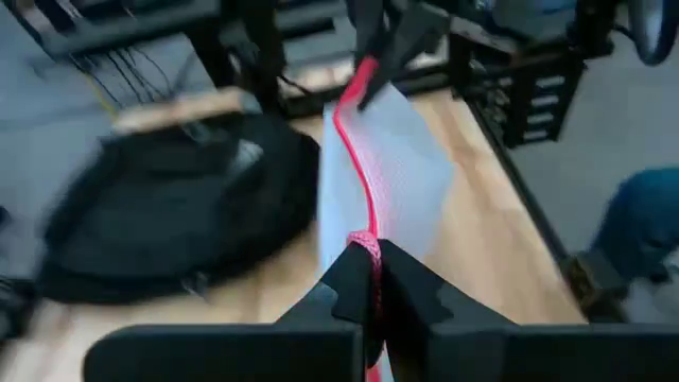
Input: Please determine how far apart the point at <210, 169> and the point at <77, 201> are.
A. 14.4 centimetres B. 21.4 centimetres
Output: B. 21.4 centimetres
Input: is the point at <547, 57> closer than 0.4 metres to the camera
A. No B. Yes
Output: A. No
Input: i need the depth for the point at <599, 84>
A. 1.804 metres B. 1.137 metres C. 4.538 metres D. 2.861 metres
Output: A. 1.804 metres
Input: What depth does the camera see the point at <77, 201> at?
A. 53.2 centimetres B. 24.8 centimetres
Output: A. 53.2 centimetres
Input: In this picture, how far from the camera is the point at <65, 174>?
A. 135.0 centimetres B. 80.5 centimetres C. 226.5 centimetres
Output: C. 226.5 centimetres
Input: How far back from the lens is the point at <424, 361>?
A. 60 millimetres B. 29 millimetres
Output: A. 60 millimetres
